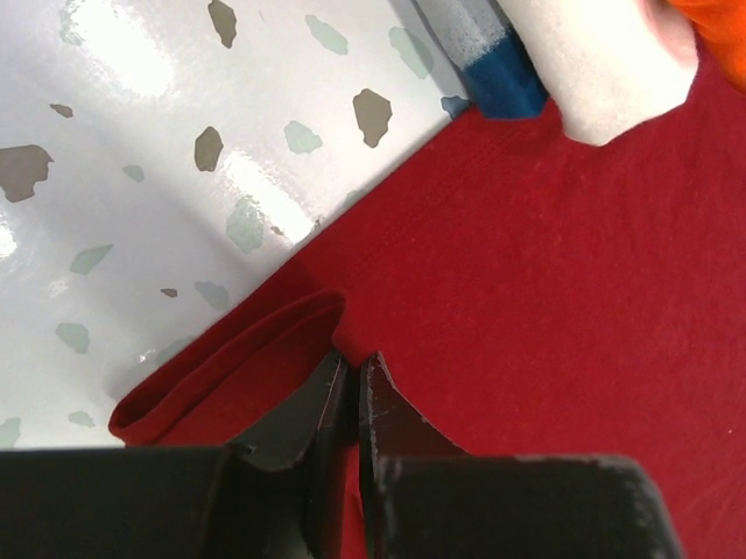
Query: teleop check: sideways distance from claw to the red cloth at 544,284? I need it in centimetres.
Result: 8.9 cm right.
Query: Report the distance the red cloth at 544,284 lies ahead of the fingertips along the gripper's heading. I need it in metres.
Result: Approx. 0.067 m.
